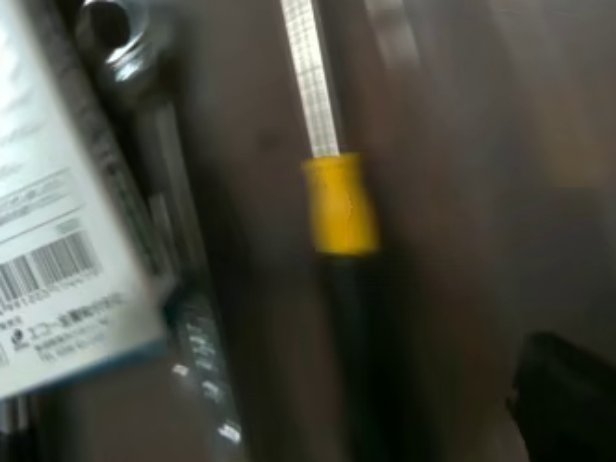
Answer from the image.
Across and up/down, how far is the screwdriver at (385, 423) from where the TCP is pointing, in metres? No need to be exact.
Right: 0.04 m and down: 0.05 m
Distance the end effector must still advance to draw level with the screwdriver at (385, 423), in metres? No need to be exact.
0.04 m
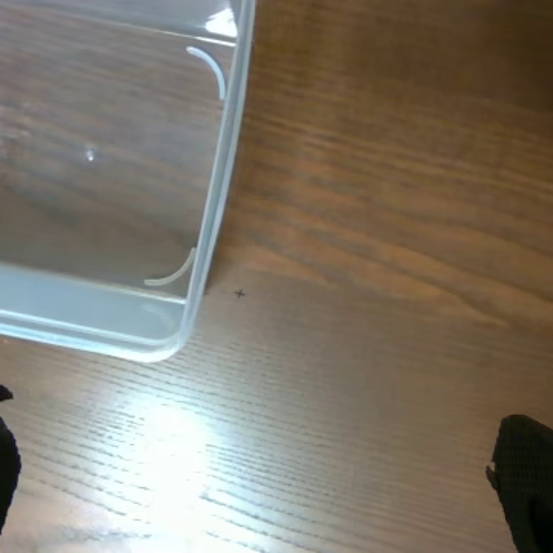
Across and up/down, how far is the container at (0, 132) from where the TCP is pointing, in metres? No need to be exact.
Left: 0.16 m and up: 0.02 m
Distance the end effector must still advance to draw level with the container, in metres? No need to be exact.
0.25 m
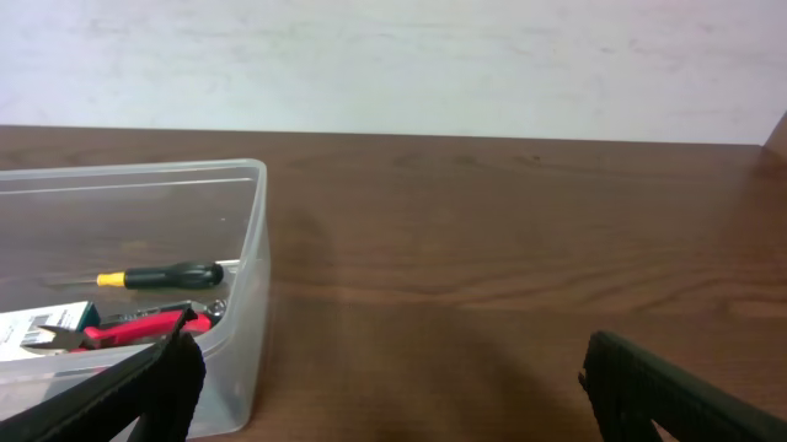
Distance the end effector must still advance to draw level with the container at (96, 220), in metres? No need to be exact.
0.22 m
